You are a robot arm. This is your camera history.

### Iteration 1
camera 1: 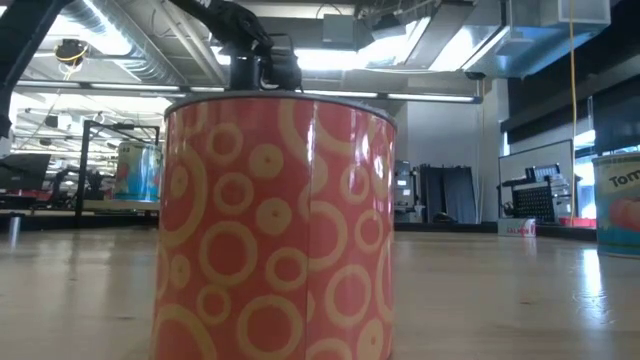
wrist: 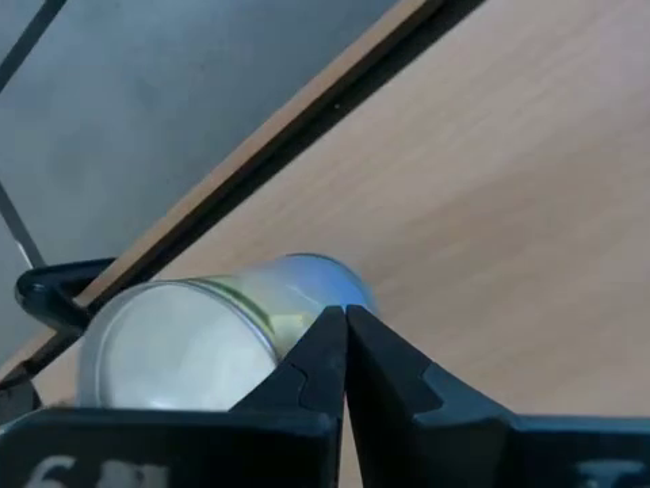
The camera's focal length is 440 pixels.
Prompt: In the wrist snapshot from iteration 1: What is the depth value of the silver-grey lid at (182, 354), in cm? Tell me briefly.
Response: Close to 12.8 cm.

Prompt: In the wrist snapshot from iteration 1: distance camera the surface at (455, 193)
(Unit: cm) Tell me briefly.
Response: The depth is 17.8 cm.


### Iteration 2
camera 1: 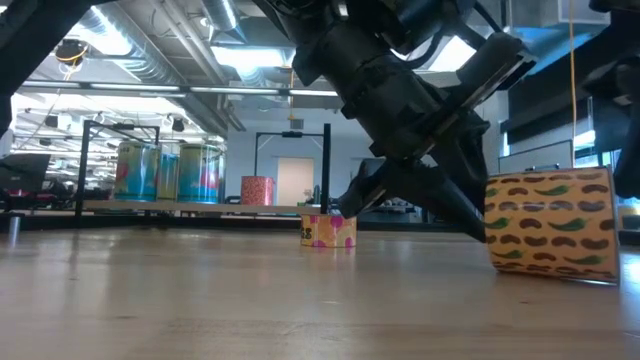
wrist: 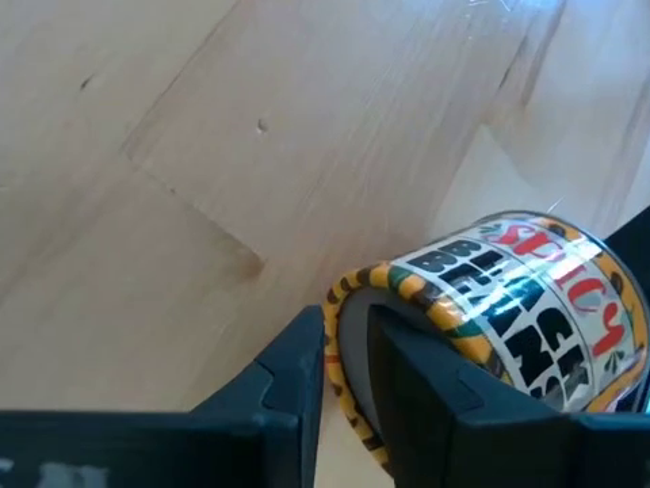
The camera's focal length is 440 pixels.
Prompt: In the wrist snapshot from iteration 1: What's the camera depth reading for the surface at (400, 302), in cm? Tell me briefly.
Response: 18.7 cm or so.

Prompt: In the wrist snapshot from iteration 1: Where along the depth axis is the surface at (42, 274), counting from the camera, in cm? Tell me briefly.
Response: It's about 29.8 cm away.

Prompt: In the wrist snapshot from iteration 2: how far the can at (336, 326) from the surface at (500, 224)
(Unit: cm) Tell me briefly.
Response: approx 5.0 cm

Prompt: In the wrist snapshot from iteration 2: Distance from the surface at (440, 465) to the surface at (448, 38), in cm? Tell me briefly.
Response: Somewhere around 14.8 cm.

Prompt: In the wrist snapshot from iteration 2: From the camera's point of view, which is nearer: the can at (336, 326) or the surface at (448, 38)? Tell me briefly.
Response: The can at (336, 326) is closest.

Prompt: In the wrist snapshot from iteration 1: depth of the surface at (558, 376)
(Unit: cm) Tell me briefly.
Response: 17.0 cm.

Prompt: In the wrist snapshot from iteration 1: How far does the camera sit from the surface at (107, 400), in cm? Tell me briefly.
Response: 13.0 cm from the camera.

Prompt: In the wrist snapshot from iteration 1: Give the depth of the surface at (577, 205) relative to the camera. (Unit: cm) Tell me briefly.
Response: Around 16.5 cm.

